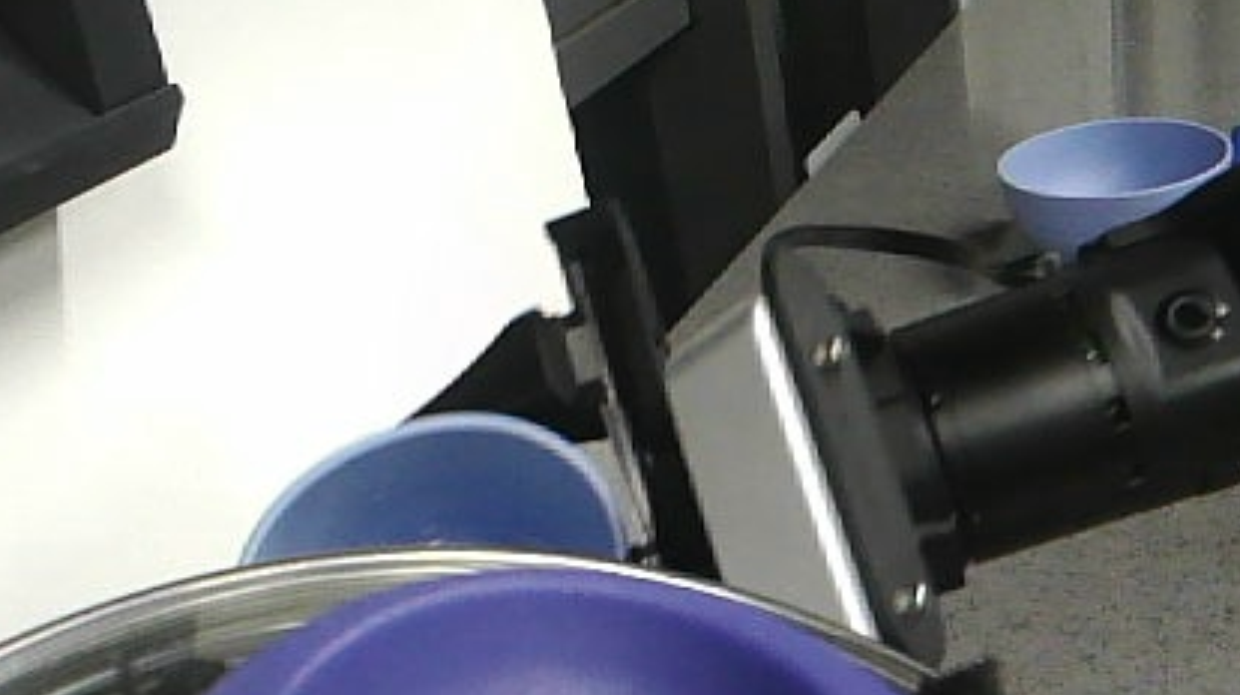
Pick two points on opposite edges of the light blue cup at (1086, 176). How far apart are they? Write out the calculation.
True span ≈ 13.8 cm
Endpoints: (1012, 214), (1194, 123)
Apparent span = √((1194 - 1012)² + (214 - 123)²) = 203 px
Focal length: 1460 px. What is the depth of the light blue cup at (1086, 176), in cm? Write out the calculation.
Depth = focal length × true span / apparent span = 1460 × 13.8 / 203 = 99.3 cm
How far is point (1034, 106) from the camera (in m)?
1.27
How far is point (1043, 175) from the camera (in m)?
0.99
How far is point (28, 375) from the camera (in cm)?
56.3
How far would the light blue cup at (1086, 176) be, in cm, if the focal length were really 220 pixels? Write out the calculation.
Depth = focal length × true span / apparent span = 220 × 13.8 / 203 = 15.0 cm
